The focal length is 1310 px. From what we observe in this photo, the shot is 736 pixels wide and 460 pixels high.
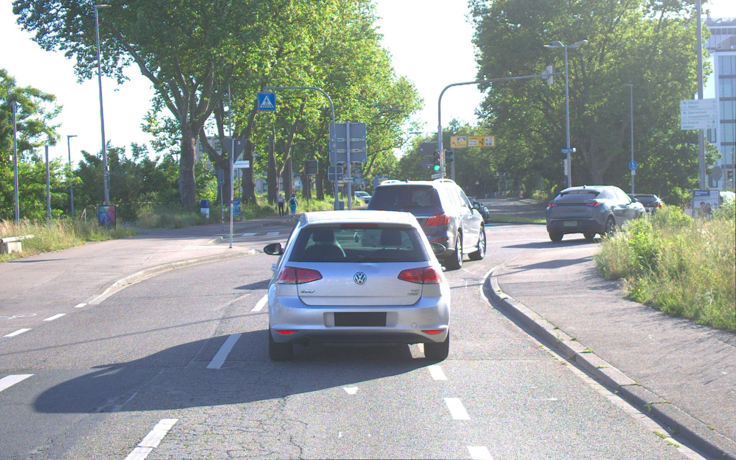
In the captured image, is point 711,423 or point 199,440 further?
point 711,423

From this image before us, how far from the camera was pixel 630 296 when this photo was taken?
19270 millimetres

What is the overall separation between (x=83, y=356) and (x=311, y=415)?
470cm

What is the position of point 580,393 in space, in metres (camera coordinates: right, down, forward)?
(1.77, 1.38, 10.85)

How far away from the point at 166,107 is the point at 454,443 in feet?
218

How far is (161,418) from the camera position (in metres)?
9.43

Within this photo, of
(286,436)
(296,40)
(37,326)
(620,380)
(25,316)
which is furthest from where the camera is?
(296,40)

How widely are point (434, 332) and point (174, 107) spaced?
206ft

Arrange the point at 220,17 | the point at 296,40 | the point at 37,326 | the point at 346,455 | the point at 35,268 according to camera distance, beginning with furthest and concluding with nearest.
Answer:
the point at 296,40 > the point at 220,17 > the point at 35,268 > the point at 37,326 > the point at 346,455

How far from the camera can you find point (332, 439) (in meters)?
8.56

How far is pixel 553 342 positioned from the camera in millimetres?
14591

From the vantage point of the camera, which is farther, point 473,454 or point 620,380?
point 620,380

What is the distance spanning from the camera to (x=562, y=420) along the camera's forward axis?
950 centimetres

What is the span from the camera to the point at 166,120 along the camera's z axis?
73267 mm

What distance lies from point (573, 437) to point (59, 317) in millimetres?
11648

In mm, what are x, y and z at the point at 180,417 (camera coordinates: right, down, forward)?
(-1326, 1371, 9422)

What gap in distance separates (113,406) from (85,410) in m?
0.43

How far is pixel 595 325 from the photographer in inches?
601

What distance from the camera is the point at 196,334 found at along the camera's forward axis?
15253mm

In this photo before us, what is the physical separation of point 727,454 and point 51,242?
3081 centimetres

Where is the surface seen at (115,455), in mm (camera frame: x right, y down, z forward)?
(-1514, 1389, 7961)

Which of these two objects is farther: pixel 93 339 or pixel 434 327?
pixel 93 339

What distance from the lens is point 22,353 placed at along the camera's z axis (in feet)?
46.8
